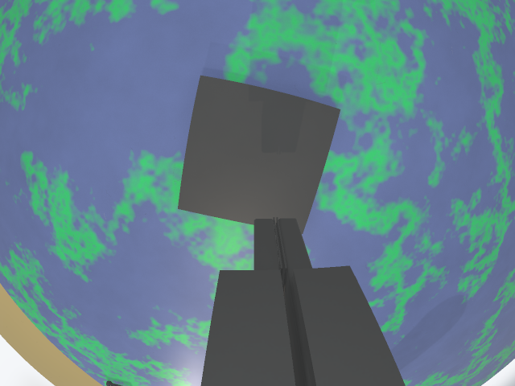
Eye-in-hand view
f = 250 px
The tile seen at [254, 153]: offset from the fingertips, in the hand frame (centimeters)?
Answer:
1.0 cm left; 3.1 cm up; 5.8 cm forward
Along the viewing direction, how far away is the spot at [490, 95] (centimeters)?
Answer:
approximately 16.0 cm
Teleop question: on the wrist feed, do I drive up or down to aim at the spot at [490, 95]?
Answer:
up
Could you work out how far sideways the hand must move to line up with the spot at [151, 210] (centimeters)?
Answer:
9.5 cm left
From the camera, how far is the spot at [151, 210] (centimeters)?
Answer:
approximately 19.2 cm
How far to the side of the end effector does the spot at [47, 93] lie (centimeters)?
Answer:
19.3 cm left
